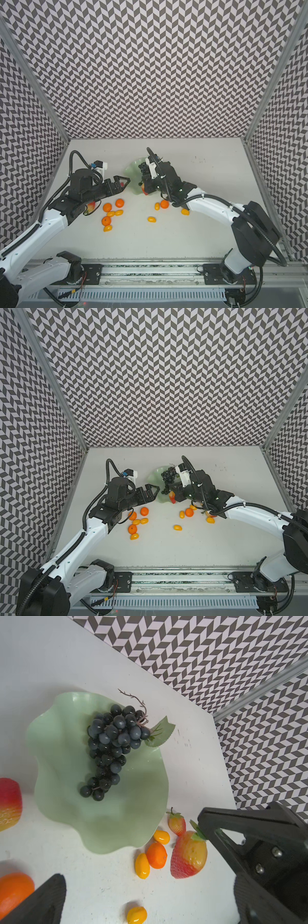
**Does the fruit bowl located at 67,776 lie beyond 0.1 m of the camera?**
yes

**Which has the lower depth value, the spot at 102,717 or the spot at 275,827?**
the spot at 275,827

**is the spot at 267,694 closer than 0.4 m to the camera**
no

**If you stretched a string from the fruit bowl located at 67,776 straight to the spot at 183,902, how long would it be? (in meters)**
0.330 m

